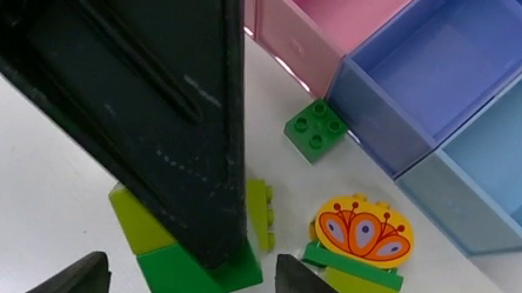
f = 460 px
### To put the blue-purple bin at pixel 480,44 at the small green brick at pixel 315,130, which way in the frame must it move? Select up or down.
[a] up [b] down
b

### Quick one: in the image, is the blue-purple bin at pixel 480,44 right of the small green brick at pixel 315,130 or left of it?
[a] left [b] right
b

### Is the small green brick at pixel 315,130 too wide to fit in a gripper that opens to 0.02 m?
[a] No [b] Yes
b

